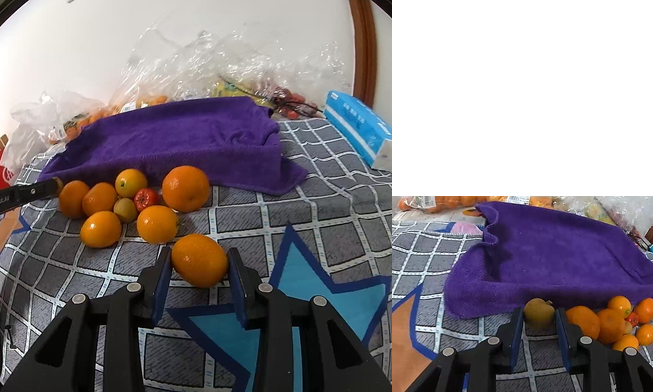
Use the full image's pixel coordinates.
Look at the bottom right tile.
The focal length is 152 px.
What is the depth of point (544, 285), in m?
0.148
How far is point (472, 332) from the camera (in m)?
0.125
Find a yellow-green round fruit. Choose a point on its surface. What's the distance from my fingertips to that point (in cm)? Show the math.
Where the fingertips would meet: at (538, 313), depth ≈ 13.1 cm
Yellow-green round fruit: at (538, 314), depth ≈ 11.4 cm
Forward = object depth - fingertip depth = 11.4 - 13.1 = -1.7 cm
Right of the fingertips ≈ 0.0 cm
Down from the fingertips ≈ -0.3 cm
Distance = sqrt(forward^2 + right^2 + down^2) = sqrt((-1.7)^2 + 0.0^2 + (-0.3)^2) = 1.7 cm
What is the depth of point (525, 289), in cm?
13.9
